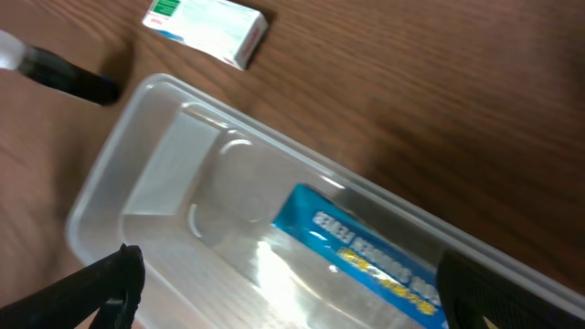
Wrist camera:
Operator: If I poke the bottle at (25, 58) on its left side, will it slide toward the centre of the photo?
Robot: yes
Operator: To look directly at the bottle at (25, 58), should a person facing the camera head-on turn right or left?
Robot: right
